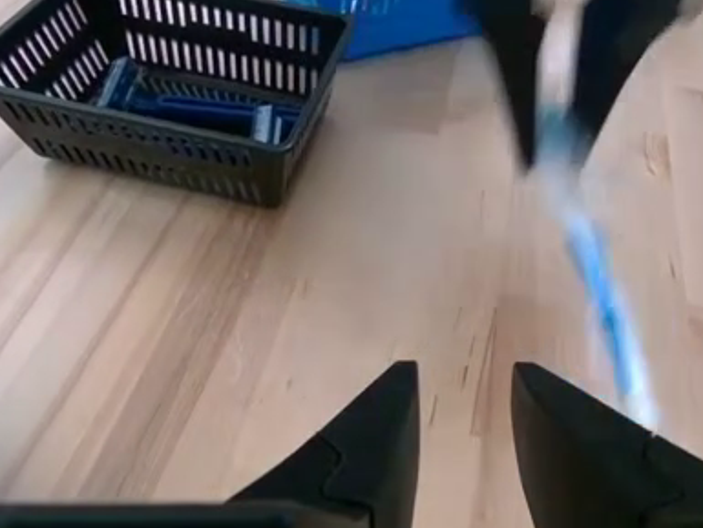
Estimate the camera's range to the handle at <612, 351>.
Close to 0.253 m.
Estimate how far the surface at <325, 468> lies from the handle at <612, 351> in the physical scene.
Around 0.222 m, point to point.
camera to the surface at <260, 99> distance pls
Depth: 0.357 m.
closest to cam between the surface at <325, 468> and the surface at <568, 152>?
The surface at <325, 468> is nearer the lens.
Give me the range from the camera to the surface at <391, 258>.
0.284 m, roughly.
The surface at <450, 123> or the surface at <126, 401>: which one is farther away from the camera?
Farther: the surface at <450, 123>
